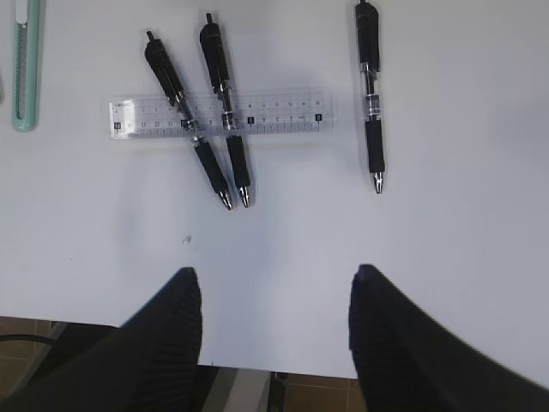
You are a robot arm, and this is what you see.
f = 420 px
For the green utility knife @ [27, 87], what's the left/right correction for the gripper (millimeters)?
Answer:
183 left
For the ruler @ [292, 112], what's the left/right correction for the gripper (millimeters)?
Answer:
19 right
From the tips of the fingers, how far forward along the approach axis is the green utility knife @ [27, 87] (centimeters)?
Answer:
23.4
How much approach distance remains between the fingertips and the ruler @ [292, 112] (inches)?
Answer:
8.2
